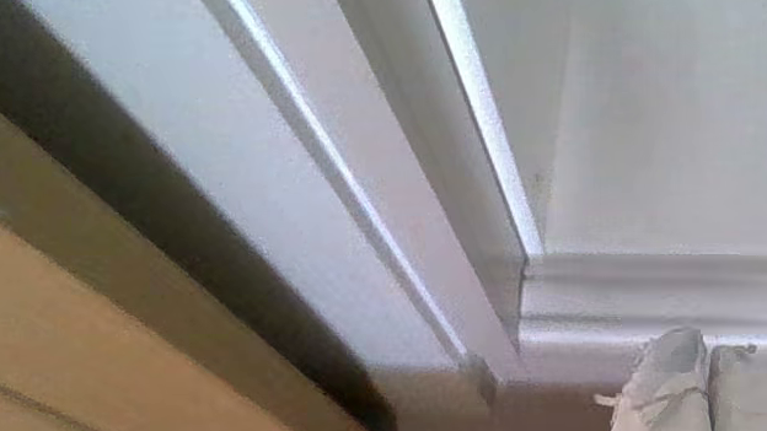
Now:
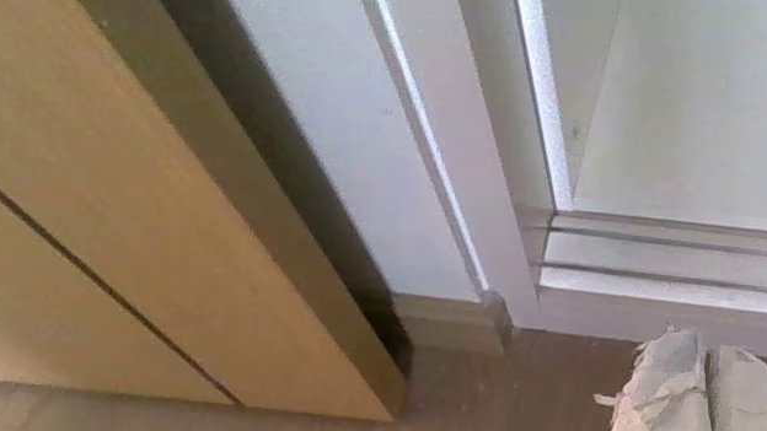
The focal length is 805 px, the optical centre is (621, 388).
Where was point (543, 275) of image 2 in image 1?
[522, 329]
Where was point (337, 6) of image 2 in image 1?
[261, 128]
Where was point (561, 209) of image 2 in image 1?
[531, 255]
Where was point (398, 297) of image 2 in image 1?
[372, 367]
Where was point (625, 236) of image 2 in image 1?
[601, 279]
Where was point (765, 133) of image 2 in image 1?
[735, 152]
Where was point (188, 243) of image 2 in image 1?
[141, 383]
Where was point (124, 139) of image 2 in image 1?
[51, 307]
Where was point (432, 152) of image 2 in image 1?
[386, 243]
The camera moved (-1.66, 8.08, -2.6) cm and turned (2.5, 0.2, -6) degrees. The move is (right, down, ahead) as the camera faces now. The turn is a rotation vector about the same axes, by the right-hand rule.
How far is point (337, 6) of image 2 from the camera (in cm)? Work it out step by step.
Match in image 1: (261, 128)
Lens distortion: small
Without the rotation = (261, 128) rotated by (-2.5, -0.2, 6) degrees = (290, 130)
Disparity in y = 130 - 6 = 124 px
Pixels from centre = 130 - 388 = -258 px
Depth = (focal length × move down - pixels from centre × move ahead) / disparity = (805 × 8.08 - (-258) × (-2.6)) / 124 = (6504.4 - 670.8) / 124 = 5833.6 / 124 = 47.0 cm
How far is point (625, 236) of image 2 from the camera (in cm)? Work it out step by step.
Match in image 1: (601, 279)
Lens distortion: small
Without the rotation = (601, 279) rotated by (-2.5, -0.2, 6) degrees = (608, 313)
Disparity in y = 313 - 236 = 77 px
Pixels from centre = 313 - 388 = -75 px
Depth = (focal length × move down - pixels from centre × move ahead) / disparity = (805 × 8.08 - (-75) × (-2.6)) / 77 = (6504.4 - 195) / 77 = 6309.4 / 77 = 81.9 cm
